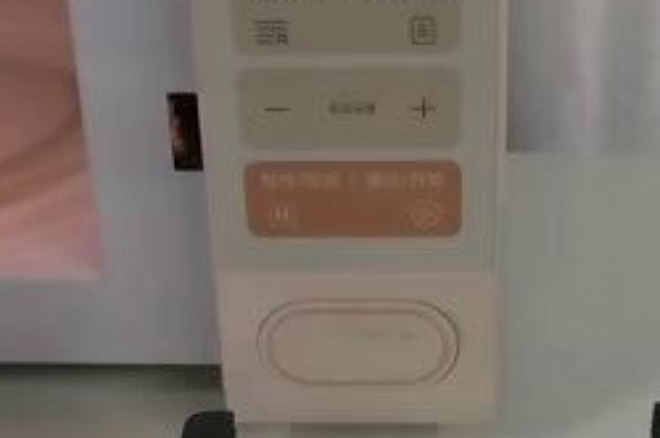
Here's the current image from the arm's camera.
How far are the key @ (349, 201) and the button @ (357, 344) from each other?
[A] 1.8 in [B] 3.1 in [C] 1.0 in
A
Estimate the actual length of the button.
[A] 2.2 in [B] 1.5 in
A
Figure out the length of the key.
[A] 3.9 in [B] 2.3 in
B
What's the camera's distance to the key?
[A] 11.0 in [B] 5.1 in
A
